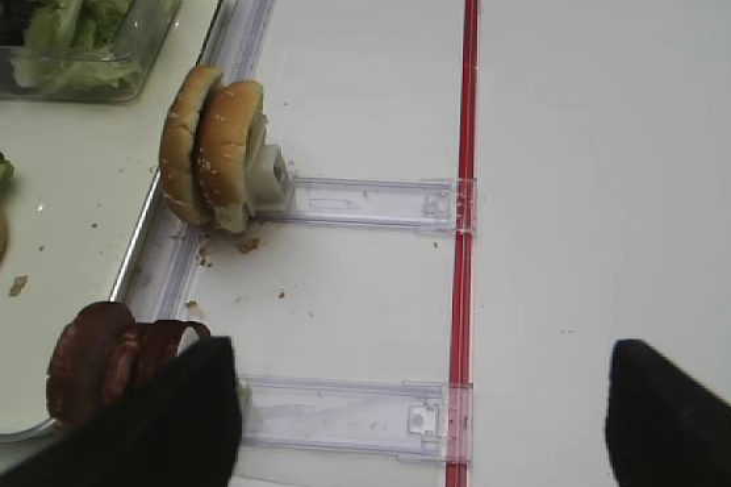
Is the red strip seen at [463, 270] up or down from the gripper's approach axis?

Down.

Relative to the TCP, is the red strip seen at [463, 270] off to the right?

Yes.

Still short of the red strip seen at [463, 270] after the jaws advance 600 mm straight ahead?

No.

